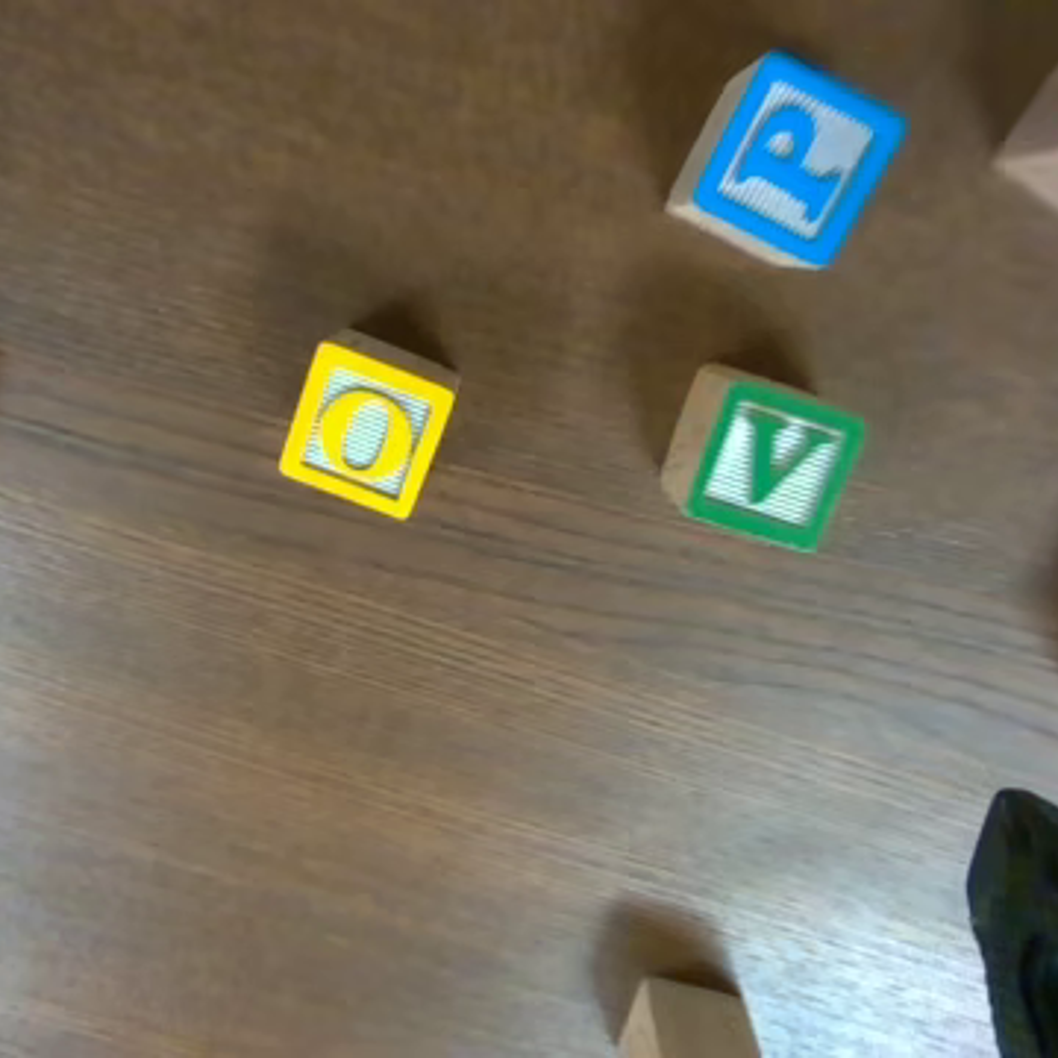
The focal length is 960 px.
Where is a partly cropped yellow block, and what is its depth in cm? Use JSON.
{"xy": [377, 392], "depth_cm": 20.0}
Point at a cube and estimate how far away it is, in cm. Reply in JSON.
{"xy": [797, 145], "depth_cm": 18.1}
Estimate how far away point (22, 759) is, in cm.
26.6
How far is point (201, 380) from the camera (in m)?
0.232
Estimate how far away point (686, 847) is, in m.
0.259
